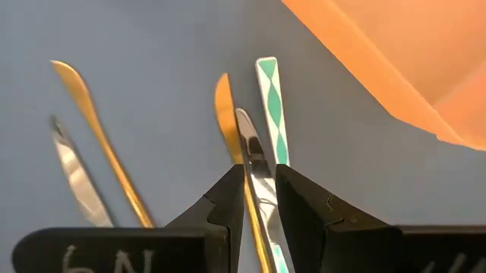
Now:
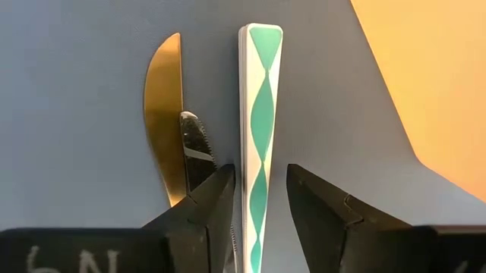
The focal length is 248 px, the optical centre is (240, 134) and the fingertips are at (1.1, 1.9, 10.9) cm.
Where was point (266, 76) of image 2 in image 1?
[271, 83]
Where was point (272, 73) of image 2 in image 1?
[274, 80]
